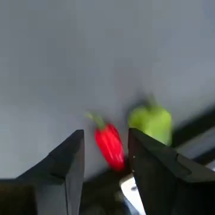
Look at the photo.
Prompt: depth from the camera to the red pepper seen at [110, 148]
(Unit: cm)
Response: 14.9 centimeters

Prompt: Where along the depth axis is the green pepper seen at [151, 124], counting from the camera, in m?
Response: 0.133 meters

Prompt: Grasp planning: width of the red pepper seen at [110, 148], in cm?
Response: 1.8 centimeters

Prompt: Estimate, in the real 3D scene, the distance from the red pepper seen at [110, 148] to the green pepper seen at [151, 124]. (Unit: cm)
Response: 3.6 centimeters

